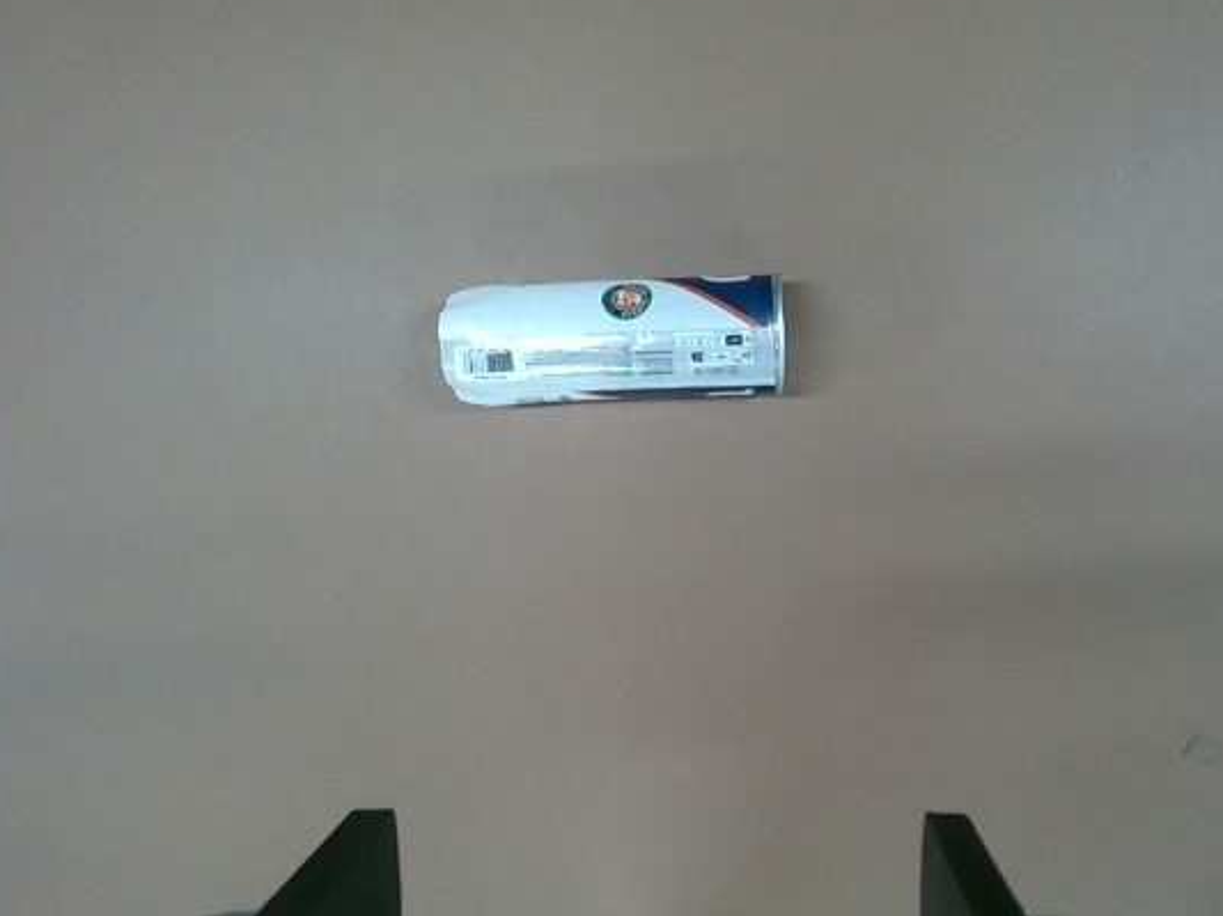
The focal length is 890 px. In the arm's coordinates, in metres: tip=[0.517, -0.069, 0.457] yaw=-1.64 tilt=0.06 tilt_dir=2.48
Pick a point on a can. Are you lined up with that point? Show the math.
Can: at (629, 336)
Going straight down, the gripper lands at: (724, 521)
Gap right in the image ~ -0.053 m
Gap up in the image ~ 0.123 m
Image right, in the arm's axes = (cos(yaw), sin(yaw)) = (cos(-1.64), sin(-1.64)) = (-0.069, -0.998)
Image up, in the arm's axes = (-sin(yaw), cos(yaw)) = (0.998, -0.069)
Move = gap right * image right + gap up * image up = -0.053 * (-0.069, -0.998) + 0.123 * (0.998, -0.069) = (0.126, 0.044) m
New position = tip + move = (0.517, -0.069) + (0.126, 0.044) = (0.643, -0.025) m
Length of the move = sqrt(0.126**2 + 0.044**2) = 0.133 m
Lined up (within 0.02 m)? 0.133 >= 0.02, so no
